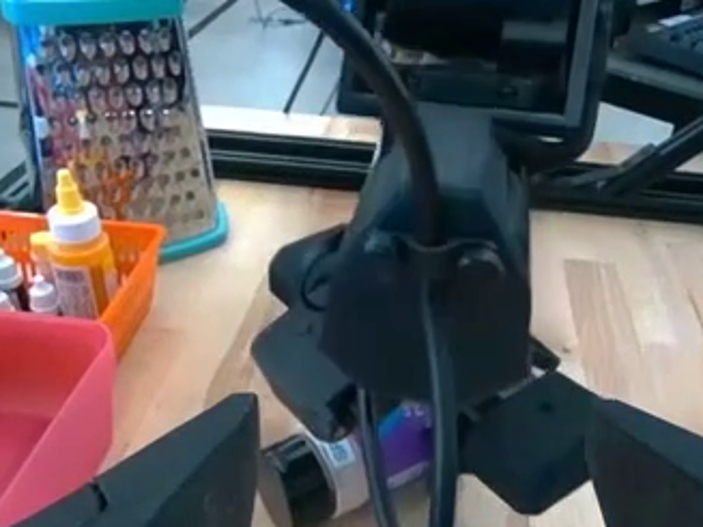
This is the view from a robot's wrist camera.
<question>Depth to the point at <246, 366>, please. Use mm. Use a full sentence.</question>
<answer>The camera is separated from the point at <246, 366> by 445 millimetres.</answer>
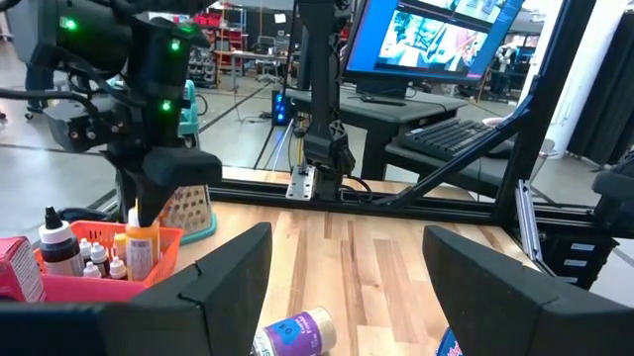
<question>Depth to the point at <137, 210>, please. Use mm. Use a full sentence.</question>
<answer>The camera is separated from the point at <137, 210> by 348 millimetres.</answer>
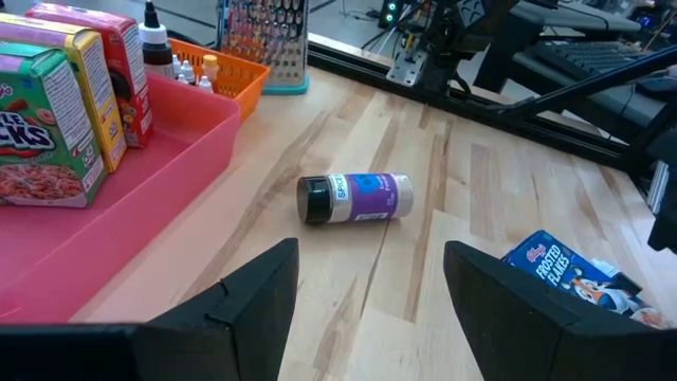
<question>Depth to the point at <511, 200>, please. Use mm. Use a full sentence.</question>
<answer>The camera is separated from the point at <511, 200> by 443 millimetres.</answer>
